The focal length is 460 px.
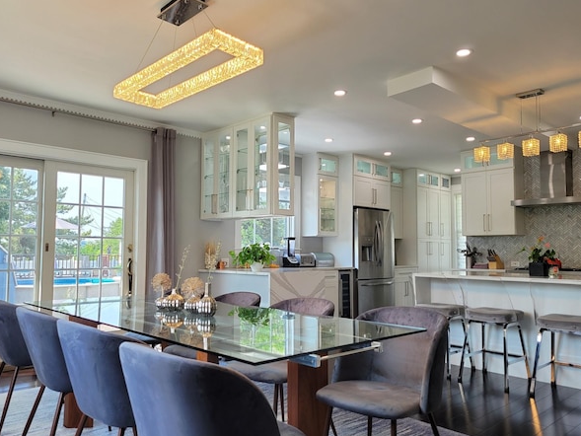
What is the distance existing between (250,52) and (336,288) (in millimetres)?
4206

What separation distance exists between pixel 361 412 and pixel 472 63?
2.84 meters

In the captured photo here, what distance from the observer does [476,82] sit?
13.1 ft

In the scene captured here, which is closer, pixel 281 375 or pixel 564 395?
pixel 281 375

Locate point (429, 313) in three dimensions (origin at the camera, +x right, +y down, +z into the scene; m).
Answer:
(0.66, 0.45, 2.19)

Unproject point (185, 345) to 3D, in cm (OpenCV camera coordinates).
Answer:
(-38, 47, 170)

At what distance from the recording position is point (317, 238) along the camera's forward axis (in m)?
7.30

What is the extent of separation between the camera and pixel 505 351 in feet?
12.1

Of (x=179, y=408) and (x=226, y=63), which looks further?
(x=226, y=63)

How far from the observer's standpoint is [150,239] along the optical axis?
513cm

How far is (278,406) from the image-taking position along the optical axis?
3205mm

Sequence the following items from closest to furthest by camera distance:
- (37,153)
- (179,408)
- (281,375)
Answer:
(179,408) < (281,375) < (37,153)

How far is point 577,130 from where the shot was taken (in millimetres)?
5556

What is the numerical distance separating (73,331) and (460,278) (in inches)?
133

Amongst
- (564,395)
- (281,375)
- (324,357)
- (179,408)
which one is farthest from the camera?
(564,395)

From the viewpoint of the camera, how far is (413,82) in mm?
3730

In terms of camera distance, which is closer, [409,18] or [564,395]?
[409,18]

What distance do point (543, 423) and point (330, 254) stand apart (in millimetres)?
4392

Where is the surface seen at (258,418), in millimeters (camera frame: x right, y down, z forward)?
(-81, 517, 1189)

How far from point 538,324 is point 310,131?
3.26m

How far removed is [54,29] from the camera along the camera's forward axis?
3.06 metres

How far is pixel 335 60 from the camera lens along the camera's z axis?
11.6 ft

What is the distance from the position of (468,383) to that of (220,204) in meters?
3.20
